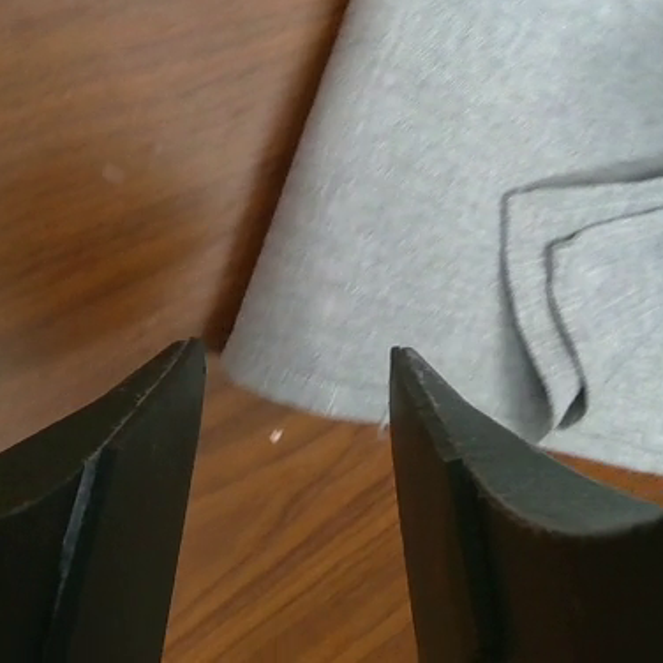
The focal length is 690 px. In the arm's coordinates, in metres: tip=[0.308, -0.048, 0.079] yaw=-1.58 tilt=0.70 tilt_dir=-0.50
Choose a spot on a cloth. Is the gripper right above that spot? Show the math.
Cloth: at (609, 53)
Going straight down, the gripper lands at: (218, 276)
Error right in the image ≈ 0.145 m
Error up in the image ≈ 0.069 m
Image right, in the arm's axes = (cos(yaw), sin(yaw)) = (cos(-1.58), sin(-1.58)) = (-0.009, -1.000)
Image up, in the arm's axes = (-sin(yaw), cos(yaw)) = (1.000, -0.009)
Move = error right × image right + error up × image up = 0.145 × (-0.009, -1.000) + 0.069 × (1.000, -0.009) = (0.068, -0.146) m
Target = tip + move = (0.308, -0.048) + (0.068, -0.146) = (0.376, -0.194) m
Length of the move = √(0.068² + (-0.146)²) = 0.161 m
Lined up (within 0.02 m)? 0.161 ≥ 0.02, so no
